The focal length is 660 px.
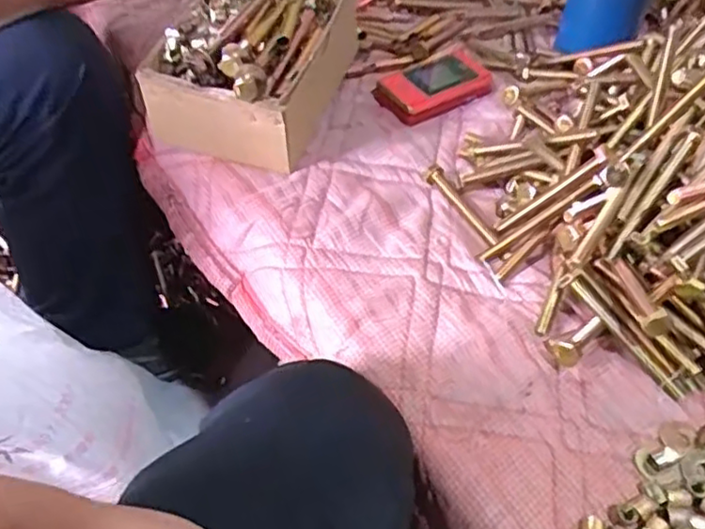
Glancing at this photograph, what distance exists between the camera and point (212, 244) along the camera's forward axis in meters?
0.535

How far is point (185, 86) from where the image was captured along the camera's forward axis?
0.514 m

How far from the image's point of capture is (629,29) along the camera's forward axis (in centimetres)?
65.9

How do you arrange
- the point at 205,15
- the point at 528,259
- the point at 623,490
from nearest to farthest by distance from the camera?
the point at 623,490 → the point at 528,259 → the point at 205,15

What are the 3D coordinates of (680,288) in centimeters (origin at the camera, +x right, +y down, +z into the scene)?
(21.0, 1.6, 43.3)

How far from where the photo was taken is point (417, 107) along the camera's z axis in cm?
60.4

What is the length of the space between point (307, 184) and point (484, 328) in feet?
0.605

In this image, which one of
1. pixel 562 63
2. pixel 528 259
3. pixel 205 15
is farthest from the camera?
pixel 562 63

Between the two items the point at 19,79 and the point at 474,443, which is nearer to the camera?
the point at 474,443

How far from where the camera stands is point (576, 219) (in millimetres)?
474

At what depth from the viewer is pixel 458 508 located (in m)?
0.379

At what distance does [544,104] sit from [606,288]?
0.774ft

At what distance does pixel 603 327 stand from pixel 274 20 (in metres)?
0.357

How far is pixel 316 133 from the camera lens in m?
0.583

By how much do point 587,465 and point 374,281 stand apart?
0.597 ft

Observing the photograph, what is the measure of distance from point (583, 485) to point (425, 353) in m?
0.121

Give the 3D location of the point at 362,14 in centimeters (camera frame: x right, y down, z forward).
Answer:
(1.0, -27.3, 73.3)

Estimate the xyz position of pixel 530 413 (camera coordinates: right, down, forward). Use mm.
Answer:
(111, 93, 417)

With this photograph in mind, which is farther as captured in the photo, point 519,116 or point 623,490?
point 519,116

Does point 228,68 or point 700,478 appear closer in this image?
point 700,478

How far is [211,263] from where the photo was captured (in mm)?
539

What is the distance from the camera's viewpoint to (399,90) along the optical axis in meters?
0.597

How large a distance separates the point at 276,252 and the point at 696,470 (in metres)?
0.307
